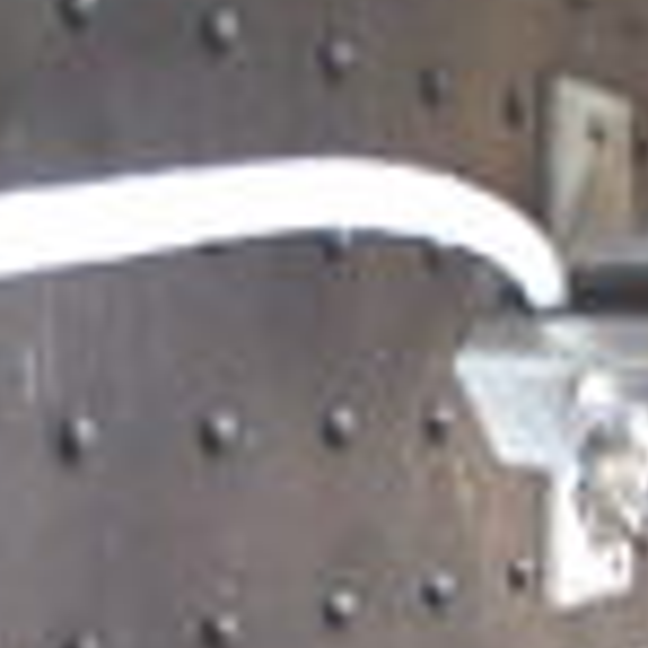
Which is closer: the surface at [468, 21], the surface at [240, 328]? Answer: I'd say the surface at [240, 328].
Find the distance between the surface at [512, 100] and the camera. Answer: The camera is 196 mm from the surface at [512, 100].
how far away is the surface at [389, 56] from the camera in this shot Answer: It's 172 mm away.
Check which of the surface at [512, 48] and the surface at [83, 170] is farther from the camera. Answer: The surface at [512, 48] lies farther out.
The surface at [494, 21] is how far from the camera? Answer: Maybe 191 mm.
